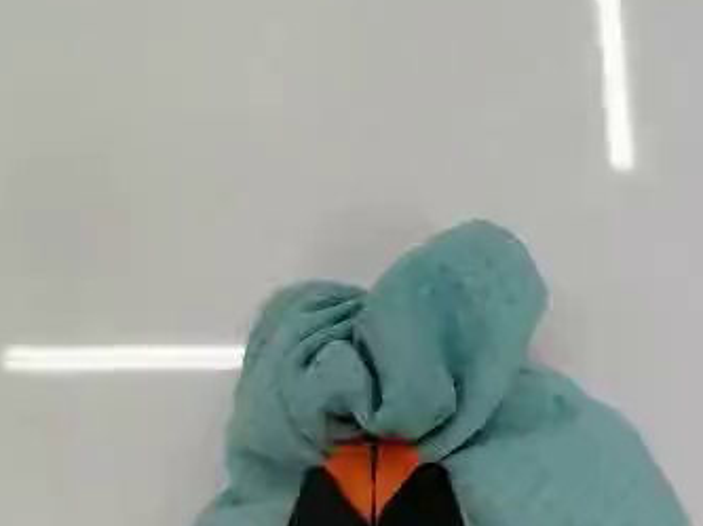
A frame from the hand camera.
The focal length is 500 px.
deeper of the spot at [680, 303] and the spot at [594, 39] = spot at [594, 39]
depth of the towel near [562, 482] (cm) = 16.4
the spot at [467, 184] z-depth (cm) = 24.7
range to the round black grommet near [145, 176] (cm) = Not in this picture.
